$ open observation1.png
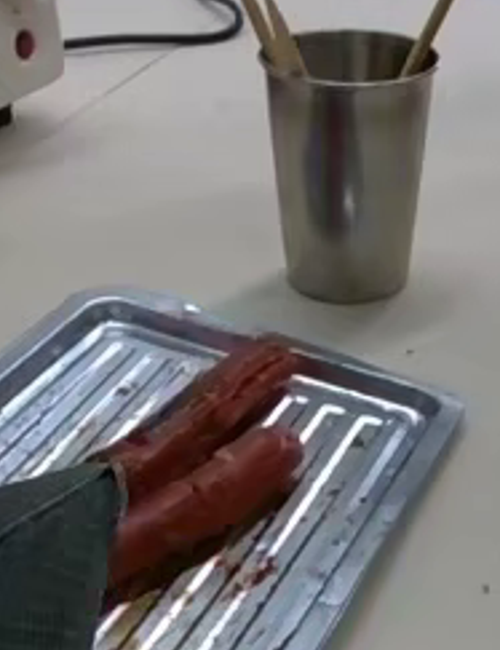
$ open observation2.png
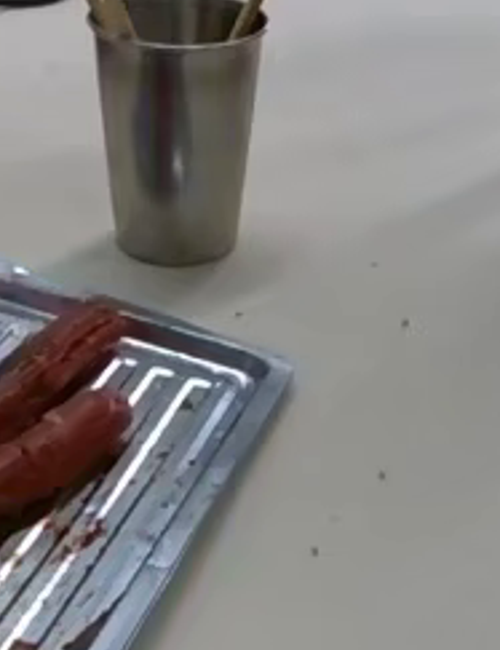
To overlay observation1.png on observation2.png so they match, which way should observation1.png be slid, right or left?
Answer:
Left.
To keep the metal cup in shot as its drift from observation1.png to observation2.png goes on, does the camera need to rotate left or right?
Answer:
Left.
